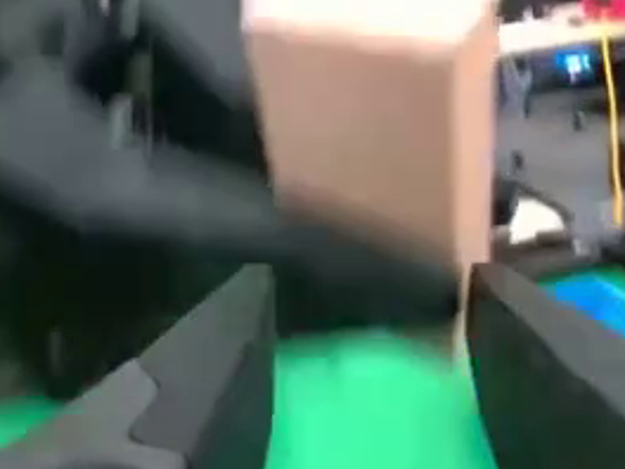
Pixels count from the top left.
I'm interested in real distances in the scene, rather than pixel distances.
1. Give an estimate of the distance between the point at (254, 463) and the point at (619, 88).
Roughly 399.6 centimetres in a straight line.
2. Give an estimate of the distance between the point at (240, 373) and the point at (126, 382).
Roughly 1.2 centimetres in a straight line.
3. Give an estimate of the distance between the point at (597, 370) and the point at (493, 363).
Roughly 2.3 centimetres in a straight line.
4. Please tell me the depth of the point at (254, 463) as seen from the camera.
The depth is 8.7 centimetres.
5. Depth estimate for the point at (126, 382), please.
Around 7.0 centimetres.
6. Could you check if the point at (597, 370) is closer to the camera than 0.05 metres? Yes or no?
no
